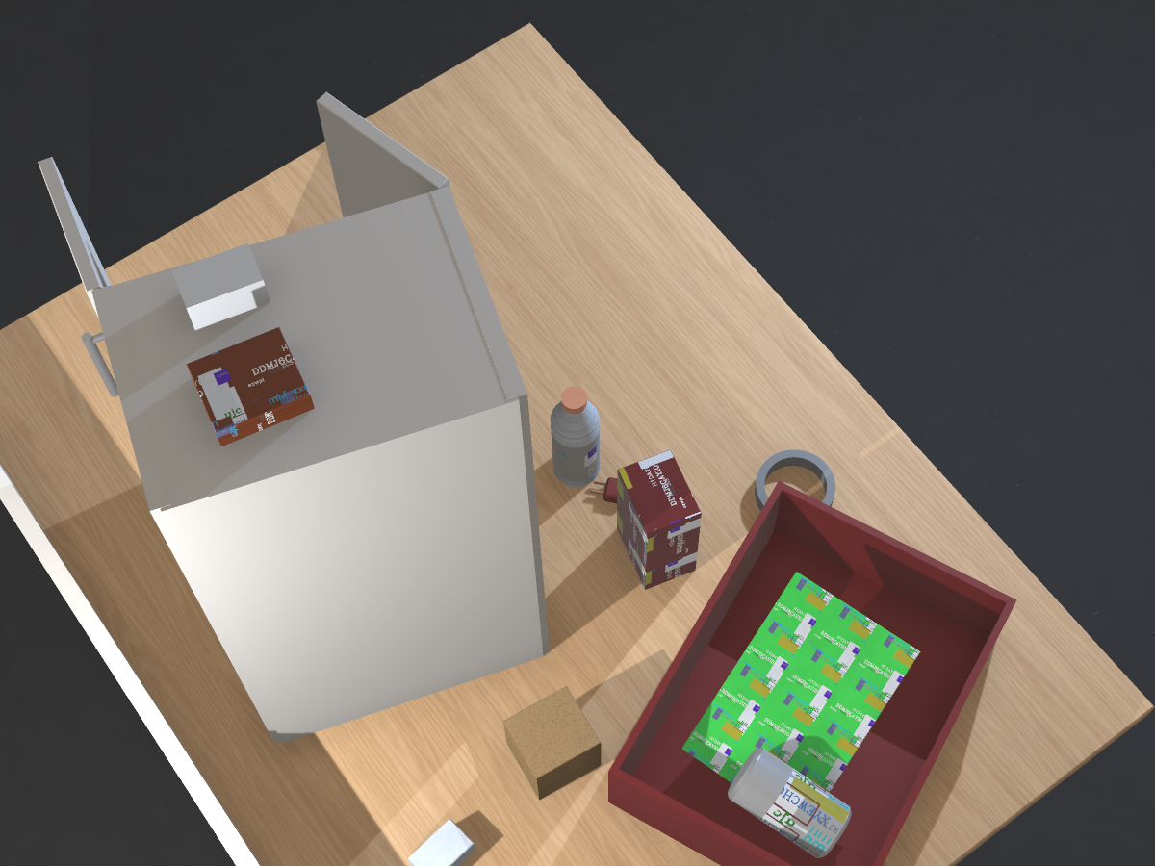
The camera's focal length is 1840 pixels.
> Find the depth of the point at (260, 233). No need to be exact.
It's 2.4 metres away.
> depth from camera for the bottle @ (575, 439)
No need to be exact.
The depth is 2.2 metres.
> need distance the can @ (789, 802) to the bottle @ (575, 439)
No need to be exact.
I get 0.5 metres.
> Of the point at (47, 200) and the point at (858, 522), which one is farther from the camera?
I'd go with the point at (47, 200).
